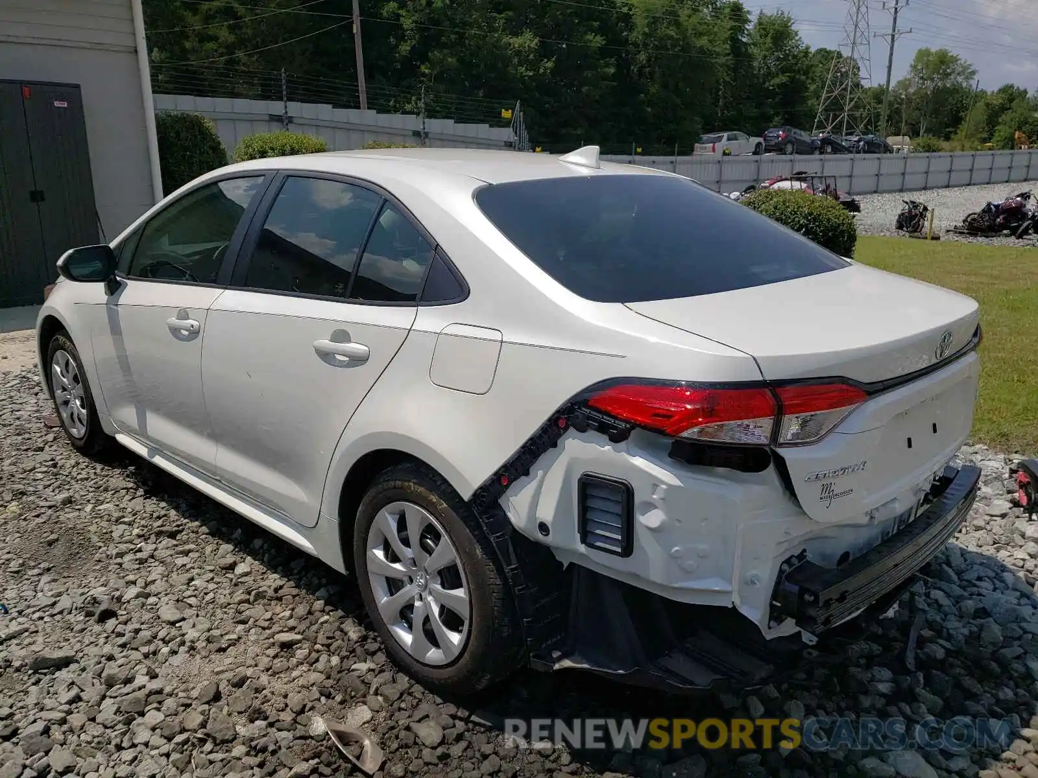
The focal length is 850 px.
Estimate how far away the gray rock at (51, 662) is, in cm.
306.1
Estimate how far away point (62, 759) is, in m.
2.60
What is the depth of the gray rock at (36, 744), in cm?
265.8
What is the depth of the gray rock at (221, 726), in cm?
272.3
